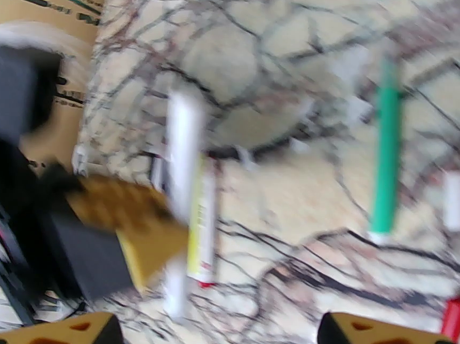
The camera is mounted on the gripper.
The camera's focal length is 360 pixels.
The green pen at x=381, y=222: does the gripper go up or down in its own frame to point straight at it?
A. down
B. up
A
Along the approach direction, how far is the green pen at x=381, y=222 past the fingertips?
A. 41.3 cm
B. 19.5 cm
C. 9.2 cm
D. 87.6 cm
C
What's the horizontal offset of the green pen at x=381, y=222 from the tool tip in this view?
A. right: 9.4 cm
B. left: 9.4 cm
A
